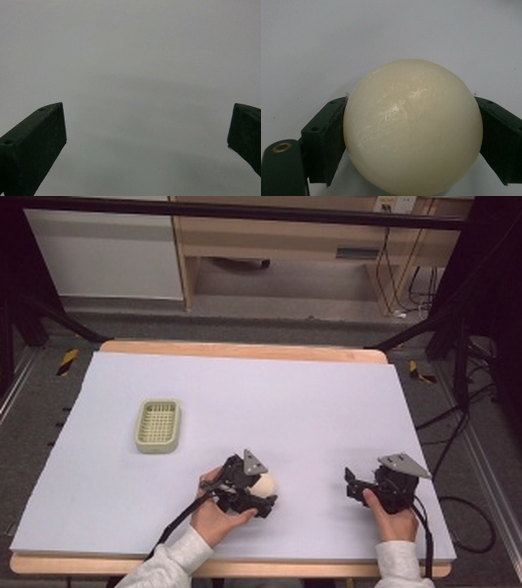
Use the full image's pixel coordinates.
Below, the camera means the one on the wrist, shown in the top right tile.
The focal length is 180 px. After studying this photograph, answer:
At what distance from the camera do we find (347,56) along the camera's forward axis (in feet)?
0.435

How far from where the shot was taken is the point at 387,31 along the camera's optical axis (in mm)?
143

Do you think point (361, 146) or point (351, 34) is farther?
point (351, 34)

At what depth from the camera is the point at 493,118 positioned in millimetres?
77

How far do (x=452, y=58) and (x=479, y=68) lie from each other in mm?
22

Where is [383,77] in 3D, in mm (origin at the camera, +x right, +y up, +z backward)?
(-4, 10, -82)

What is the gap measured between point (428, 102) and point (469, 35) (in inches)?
3.94

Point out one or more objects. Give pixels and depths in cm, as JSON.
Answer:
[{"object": "smooth cream ball", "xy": [413, 126], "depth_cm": 7.0}]

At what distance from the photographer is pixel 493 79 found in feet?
0.422

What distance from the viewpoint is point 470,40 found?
14.2cm

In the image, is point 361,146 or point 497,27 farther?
point 497,27

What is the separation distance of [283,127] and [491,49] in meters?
0.160

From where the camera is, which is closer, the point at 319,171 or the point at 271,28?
the point at 319,171

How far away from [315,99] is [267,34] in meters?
0.073

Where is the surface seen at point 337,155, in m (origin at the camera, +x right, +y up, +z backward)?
(-0.024, -0.025, -0.078)

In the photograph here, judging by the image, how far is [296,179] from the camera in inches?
1.99

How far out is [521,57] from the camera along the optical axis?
13.7cm

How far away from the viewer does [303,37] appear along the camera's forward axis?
0.455ft
